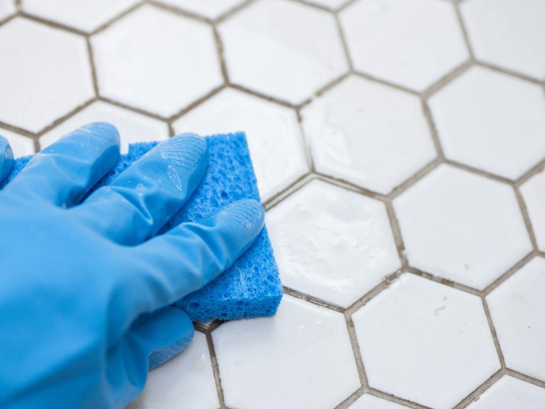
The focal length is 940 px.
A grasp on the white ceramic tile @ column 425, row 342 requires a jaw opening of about 4.8 centimeters.
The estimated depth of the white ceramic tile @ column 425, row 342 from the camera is 37.9 centimeters.
